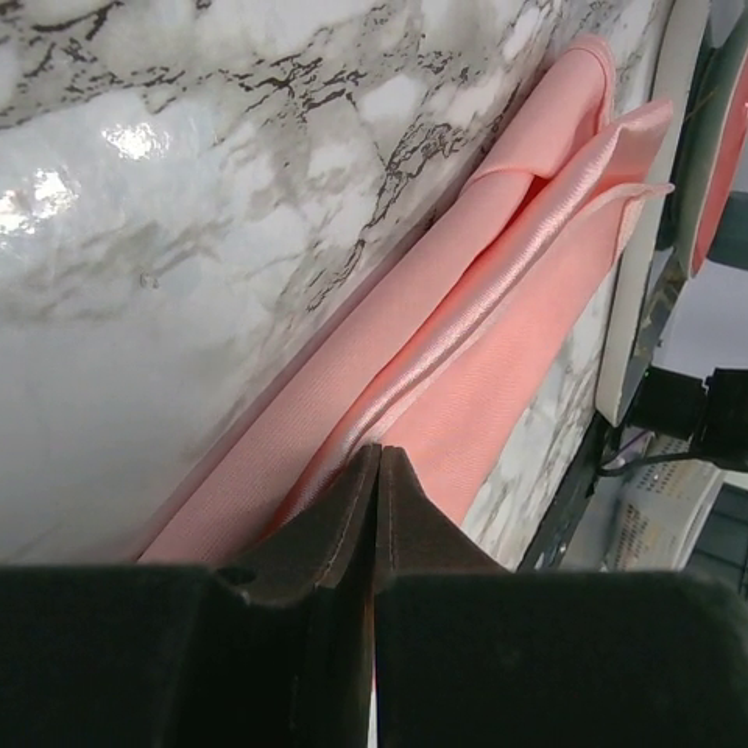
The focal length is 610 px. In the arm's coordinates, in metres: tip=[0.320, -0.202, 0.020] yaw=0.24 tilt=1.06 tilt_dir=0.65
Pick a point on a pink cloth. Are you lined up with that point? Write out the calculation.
Pink cloth: pixel (435, 365)
Going straight down, the gripper lands at: (353, 449)
Offset right in the picture ≈ 0.014 m
Offset up in the picture ≈ 0.021 m
Picture right, in the arm's axes = (cos(yaw), sin(yaw)) = (cos(0.24), sin(0.24)) = (0.971, 0.238)
Picture up, in the arm's axes = (-sin(yaw), cos(yaw)) = (-0.238, 0.971)
Move = offset right × picture right + offset up × picture up = 0.014 × (0.971, 0.238) + 0.021 × (-0.238, 0.971) = (0.009, 0.024) m
Target = tip + move = (0.320, -0.202) + (0.009, 0.024) = (0.329, -0.178) m
Length of the move = √(0.009² + 0.024²) = 0.026 m
Lined up (within 0.02 m)? 0.026 ≥ 0.02, so no
